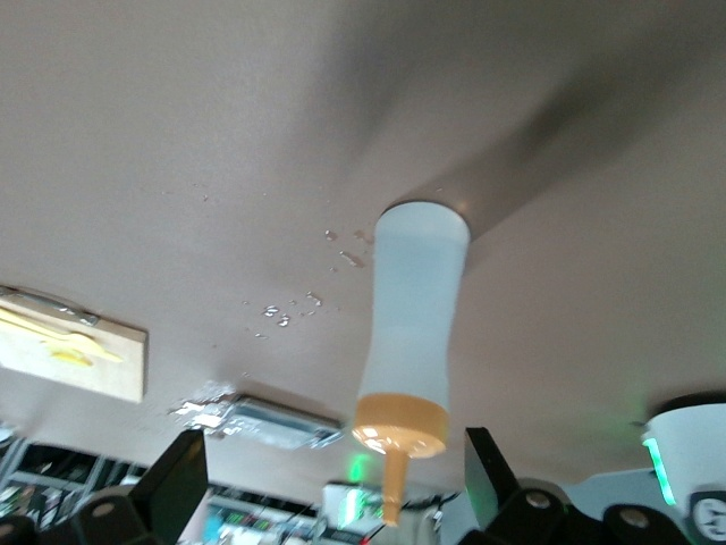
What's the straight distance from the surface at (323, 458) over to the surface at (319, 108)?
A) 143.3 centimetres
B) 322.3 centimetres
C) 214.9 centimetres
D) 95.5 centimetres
D
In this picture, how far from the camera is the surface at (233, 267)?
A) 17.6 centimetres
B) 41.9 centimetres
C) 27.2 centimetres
B
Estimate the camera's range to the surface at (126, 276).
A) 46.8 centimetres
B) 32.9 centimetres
A
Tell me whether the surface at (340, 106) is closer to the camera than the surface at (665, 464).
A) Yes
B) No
A
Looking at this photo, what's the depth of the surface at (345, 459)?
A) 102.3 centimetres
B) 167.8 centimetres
A
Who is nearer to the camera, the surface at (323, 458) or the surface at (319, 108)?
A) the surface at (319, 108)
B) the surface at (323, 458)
A
